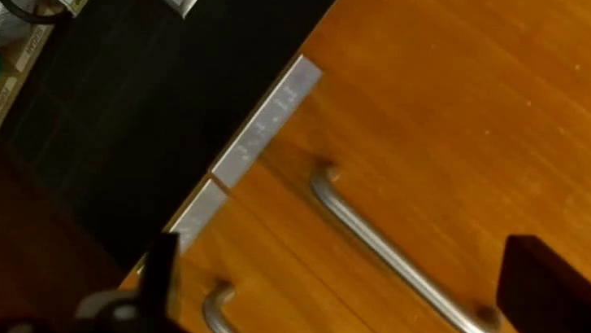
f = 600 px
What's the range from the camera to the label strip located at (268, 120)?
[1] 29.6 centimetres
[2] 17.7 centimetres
[1] 29.6 centimetres
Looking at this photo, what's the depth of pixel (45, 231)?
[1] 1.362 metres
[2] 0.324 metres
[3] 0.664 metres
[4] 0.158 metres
[3] 0.664 metres
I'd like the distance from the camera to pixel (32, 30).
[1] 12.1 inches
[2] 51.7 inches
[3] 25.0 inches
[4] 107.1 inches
[3] 25.0 inches
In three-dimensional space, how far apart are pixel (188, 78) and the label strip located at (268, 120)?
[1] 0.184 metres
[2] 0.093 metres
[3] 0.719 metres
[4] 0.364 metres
[4] 0.364 metres
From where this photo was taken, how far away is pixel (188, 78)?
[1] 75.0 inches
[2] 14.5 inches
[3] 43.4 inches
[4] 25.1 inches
[4] 25.1 inches
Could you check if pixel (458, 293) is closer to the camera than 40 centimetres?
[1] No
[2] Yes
[2] Yes
